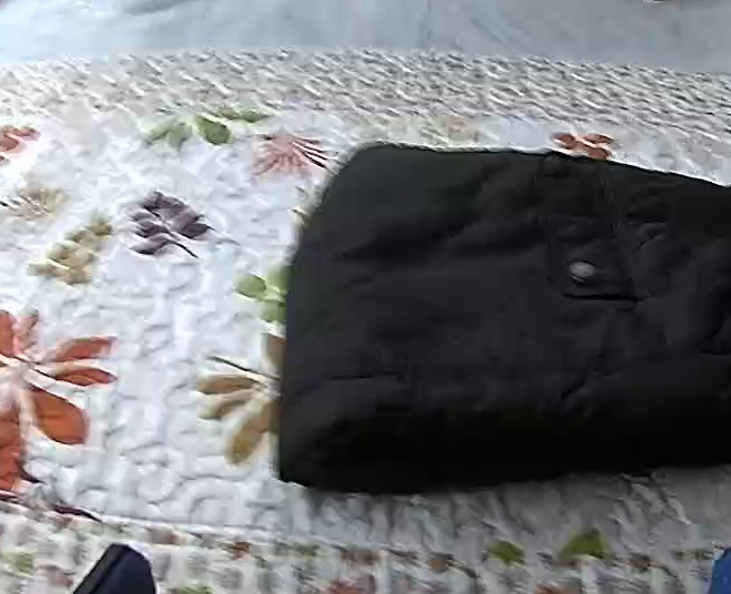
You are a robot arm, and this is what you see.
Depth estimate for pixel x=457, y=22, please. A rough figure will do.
Estimated at 0.87 meters.

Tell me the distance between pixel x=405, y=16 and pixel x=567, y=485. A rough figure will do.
I get 0.74 meters.

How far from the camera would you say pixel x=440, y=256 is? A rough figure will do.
Somewhere near 0.38 meters.

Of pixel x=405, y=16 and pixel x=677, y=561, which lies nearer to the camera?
That would be pixel x=677, y=561.

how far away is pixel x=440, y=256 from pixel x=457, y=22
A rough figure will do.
It's about 0.61 meters.

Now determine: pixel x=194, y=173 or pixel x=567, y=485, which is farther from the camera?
The farther one is pixel x=194, y=173.

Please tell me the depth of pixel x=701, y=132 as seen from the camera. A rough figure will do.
Depth: 0.63 meters.

